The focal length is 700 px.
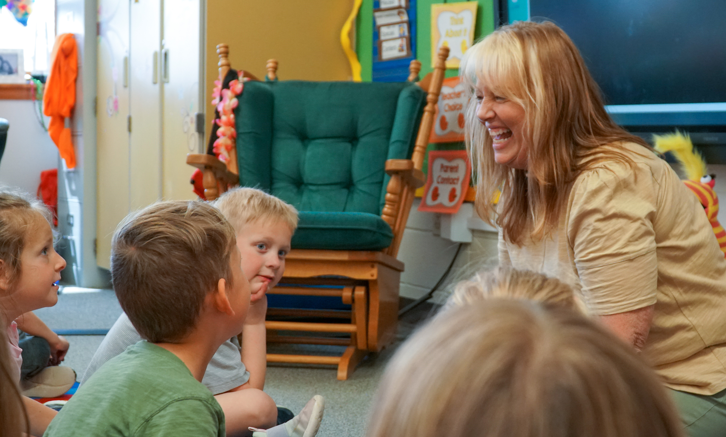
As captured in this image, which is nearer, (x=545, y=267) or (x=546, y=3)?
(x=545, y=267)

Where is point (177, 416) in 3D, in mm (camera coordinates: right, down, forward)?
(-221, 236, 840)

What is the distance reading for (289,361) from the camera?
2.39 m

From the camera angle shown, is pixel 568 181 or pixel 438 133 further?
pixel 438 133

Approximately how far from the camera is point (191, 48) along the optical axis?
3.27m

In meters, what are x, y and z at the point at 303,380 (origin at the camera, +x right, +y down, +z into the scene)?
(-0.20, 0.53, 2.31)

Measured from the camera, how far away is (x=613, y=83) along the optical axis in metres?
2.12

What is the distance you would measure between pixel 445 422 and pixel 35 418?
1.03 metres

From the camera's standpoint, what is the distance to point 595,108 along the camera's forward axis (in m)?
1.15

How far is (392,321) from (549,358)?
2202mm

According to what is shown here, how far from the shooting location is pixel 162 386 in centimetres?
87

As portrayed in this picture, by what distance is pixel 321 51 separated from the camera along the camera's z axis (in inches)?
139

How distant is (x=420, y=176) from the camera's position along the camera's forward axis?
252 centimetres

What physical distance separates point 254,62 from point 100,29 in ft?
3.83

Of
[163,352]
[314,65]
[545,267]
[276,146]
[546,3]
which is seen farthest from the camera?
[314,65]

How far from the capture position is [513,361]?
0.41 meters

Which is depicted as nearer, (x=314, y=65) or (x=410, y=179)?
(x=410, y=179)

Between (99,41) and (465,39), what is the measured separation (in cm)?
216

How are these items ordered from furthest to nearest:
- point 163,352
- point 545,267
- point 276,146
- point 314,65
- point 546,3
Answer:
point 314,65 → point 276,146 → point 546,3 → point 545,267 → point 163,352

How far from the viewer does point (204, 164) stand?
253 cm

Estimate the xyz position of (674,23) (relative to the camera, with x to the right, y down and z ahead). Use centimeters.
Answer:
(86, -54, 194)

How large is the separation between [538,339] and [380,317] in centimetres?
204

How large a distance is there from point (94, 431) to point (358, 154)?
2.06 metres
